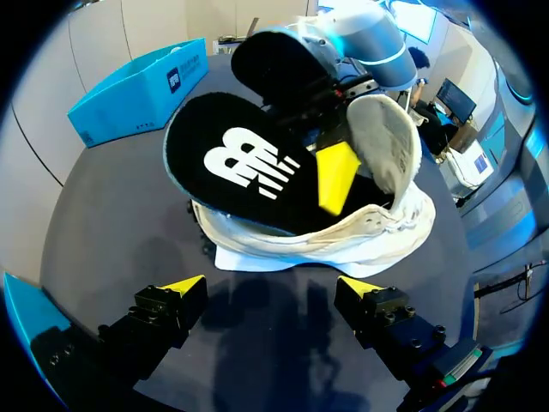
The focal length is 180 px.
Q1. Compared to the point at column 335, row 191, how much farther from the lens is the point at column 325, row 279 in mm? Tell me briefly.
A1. By about 81 millimetres.

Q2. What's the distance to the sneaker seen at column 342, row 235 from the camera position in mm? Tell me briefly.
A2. Depth: 107 millimetres.

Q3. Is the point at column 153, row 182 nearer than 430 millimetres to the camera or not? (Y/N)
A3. Y

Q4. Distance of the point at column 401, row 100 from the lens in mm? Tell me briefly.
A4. I'd say 1141 millimetres.

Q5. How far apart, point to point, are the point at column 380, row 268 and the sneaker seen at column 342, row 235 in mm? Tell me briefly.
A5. Around 116 millimetres.

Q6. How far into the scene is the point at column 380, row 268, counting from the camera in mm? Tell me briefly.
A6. 175 millimetres or so.

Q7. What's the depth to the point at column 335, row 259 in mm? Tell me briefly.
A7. 145 millimetres.

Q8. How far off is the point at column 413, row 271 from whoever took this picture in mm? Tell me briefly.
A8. Maybe 187 millimetres.

